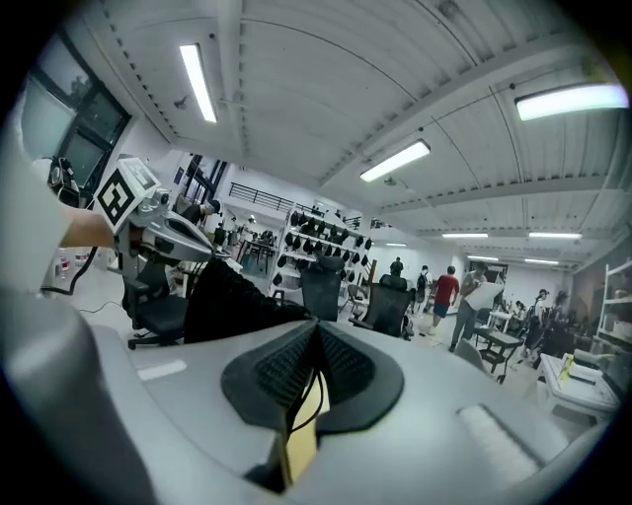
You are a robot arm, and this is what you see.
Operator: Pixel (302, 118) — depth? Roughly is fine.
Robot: About 169 centimeters
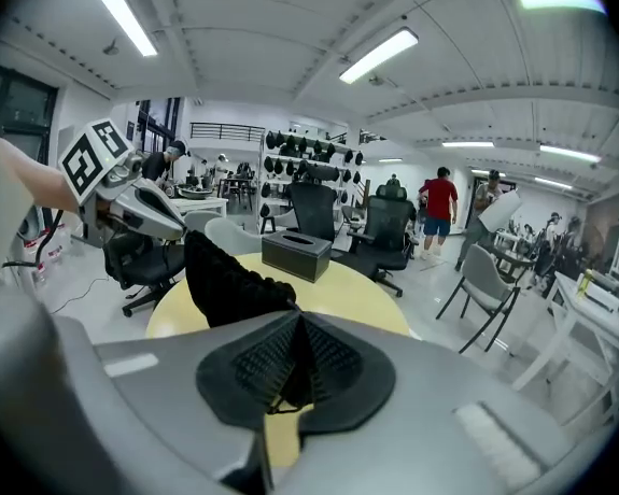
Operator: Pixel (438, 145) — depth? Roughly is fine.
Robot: About 331 centimeters
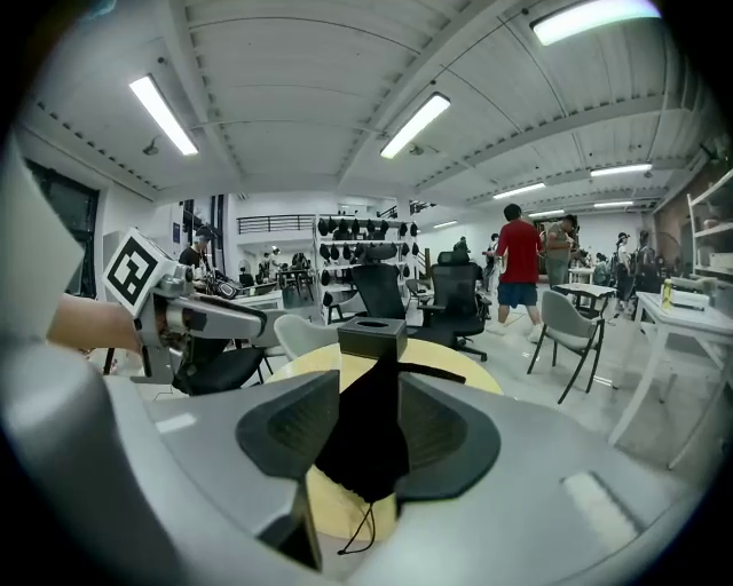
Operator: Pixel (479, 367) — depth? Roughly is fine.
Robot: About 40 centimeters
